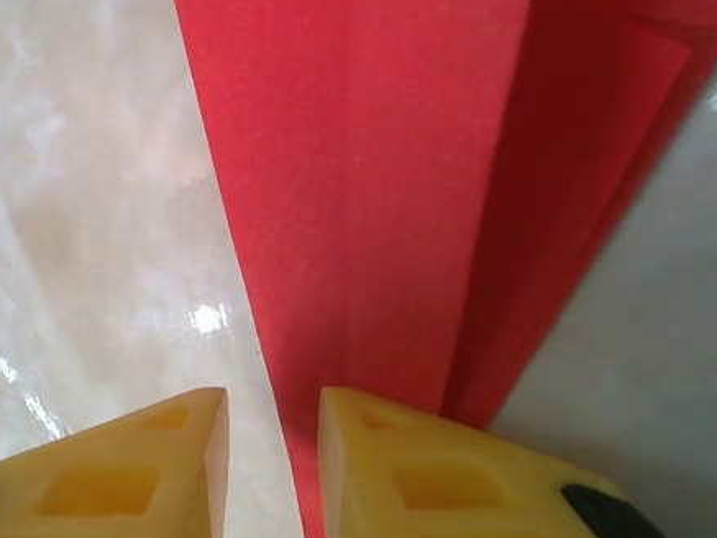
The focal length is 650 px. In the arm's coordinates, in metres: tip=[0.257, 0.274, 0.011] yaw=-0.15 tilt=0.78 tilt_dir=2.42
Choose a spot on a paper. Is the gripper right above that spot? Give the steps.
Paper: at (406, 100)
Spot straight below the gripper: (298, 407)
Offset right in the image: about 0.018 m
Offset up in the image: about 0.045 m
Image right, in the arm's axes = (cos(yaw), sin(yaw)) = (cos(-0.15), sin(-0.15)) = (0.989, -0.149)
Image up, in the arm's axes = (-sin(yaw), cos(yaw)) = (0.149, 0.989)
Move = offset right * image right + offset up * image up = 0.018 * (0.989, -0.149) + 0.045 * (0.149, 0.989) = (0.025, 0.042) m
New position = tip + move = (0.257, 0.274) + (0.025, 0.042) = (0.282, 0.316) m
Distance to move = sqrt(0.025^2 + 0.042^2) = 0.049 m
Lined up (within 0.02 m)? 0.049 >= 0.02, so no
